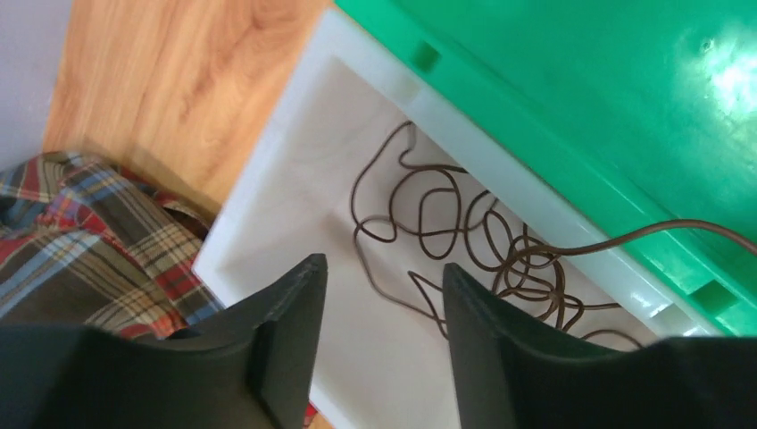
Projected onto the approach axis, the distance from the fingertips to the plaid cloth at column 101, row 237 comes to 5.5 centimetres.
Horizontally, the plaid cloth at column 101, row 237 is offset from the gripper to the left.
Distance from the fingertips to the white bin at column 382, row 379: 5.5 centimetres.
